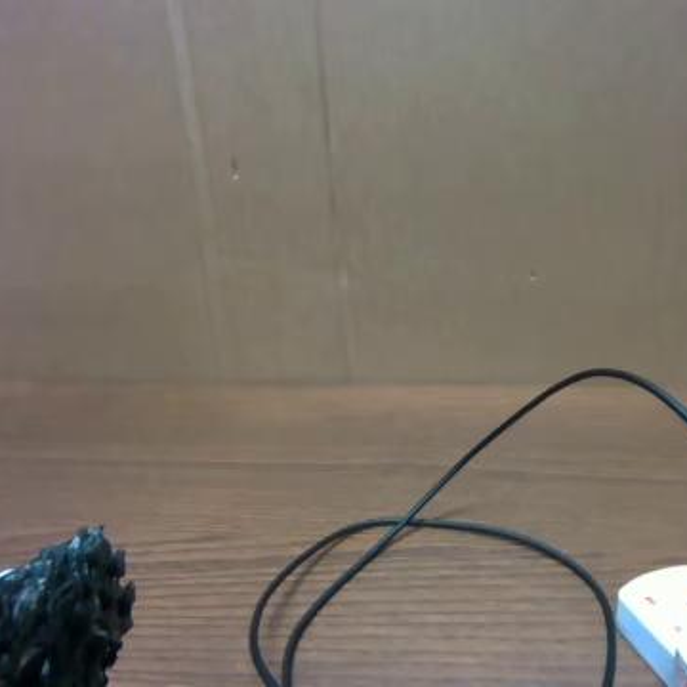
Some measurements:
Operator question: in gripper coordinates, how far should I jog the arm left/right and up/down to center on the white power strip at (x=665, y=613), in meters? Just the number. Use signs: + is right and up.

(0.120, -0.193)

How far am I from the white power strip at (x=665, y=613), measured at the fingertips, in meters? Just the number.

0.280

